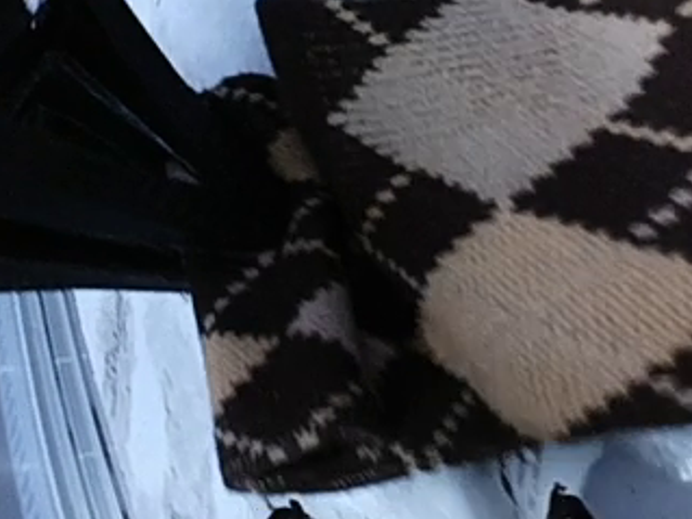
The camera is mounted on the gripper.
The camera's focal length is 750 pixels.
Based on this photo, what's the distance between the spot at pixel (x=226, y=44) and the spot at pixel (x=634, y=463)? Report lengths in mm. No need to be exact. Spell it out.
One hundred fifty-two millimetres

From where this photo was taken, how far away is the spot at pixel (x=376, y=90)? Report lengths in mm. No need to be exact. Spell it out.
One hundred twenty-one millimetres

depth from camera for the spot at pixel (x=198, y=224)
Report lengths in mm. No need to be exact. Spell it out.
One hundred twenty-nine millimetres

the spot at pixel (x=226, y=44) further from lens than the spot at pixel (x=473, y=70)
Yes

For my depth test, please say which of the spot at pixel (x=113, y=500) and the spot at pixel (x=473, y=216) is the farther object.
The spot at pixel (x=113, y=500)

distance from camera to the spot at pixel (x=634, y=463)? Report lengths in mm. No need to be exact. Spell it out.
Ninety-two millimetres

Let me check the distance from the spot at pixel (x=198, y=224) to the spot at pixel (x=376, y=90). Report lengths in mm. No need to be exact. Spell it out.
Thirty-nine millimetres

